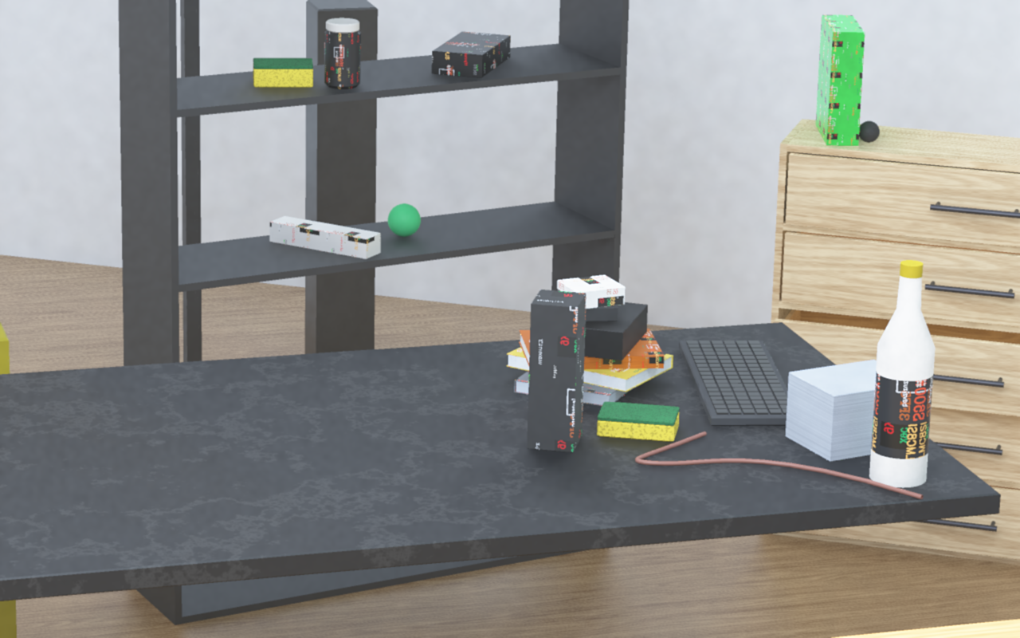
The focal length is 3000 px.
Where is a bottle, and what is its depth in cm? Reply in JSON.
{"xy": [903, 389], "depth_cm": 397.7}
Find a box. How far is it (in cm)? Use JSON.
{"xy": [833, 409], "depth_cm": 408.6}
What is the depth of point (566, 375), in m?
4.088
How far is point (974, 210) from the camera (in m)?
5.376
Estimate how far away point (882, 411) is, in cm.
400.0
